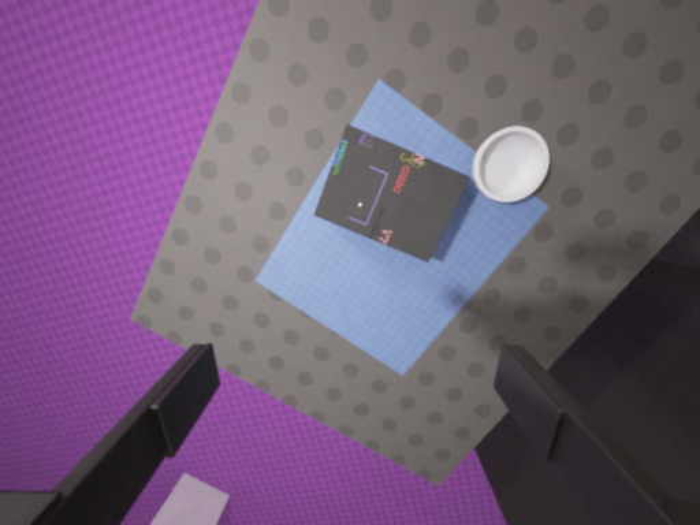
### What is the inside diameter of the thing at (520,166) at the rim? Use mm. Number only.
73

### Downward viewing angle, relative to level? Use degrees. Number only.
76

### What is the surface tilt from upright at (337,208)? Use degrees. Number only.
90

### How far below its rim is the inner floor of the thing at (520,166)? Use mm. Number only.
27

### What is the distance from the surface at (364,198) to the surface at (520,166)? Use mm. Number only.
203

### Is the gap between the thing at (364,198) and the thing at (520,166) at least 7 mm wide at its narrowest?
Yes.

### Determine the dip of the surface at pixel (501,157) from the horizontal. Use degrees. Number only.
2

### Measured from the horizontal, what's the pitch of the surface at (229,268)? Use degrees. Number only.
0

